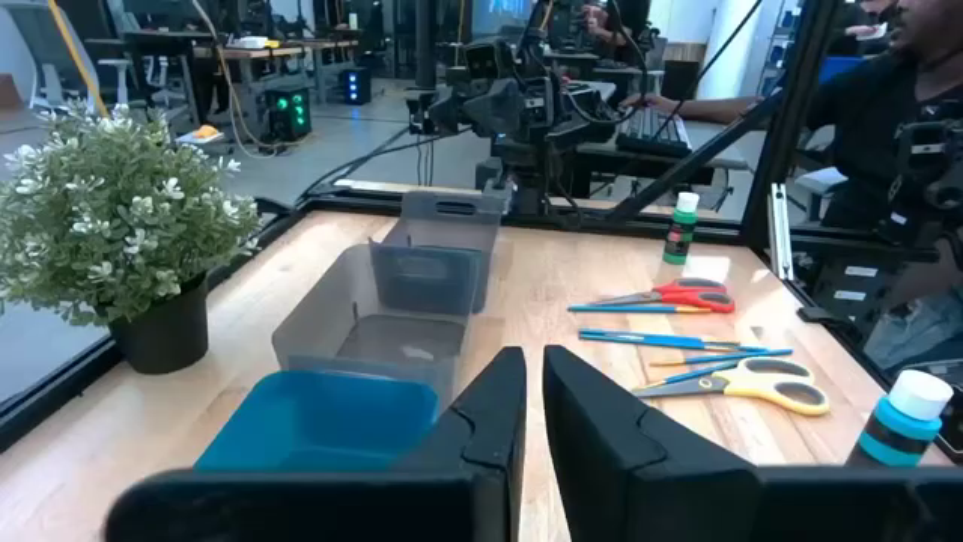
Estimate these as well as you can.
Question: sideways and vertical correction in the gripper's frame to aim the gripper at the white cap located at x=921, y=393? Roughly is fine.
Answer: 0.27 m right, 0.12 m down

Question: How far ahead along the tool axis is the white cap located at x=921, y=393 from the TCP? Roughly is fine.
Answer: 0.17 m

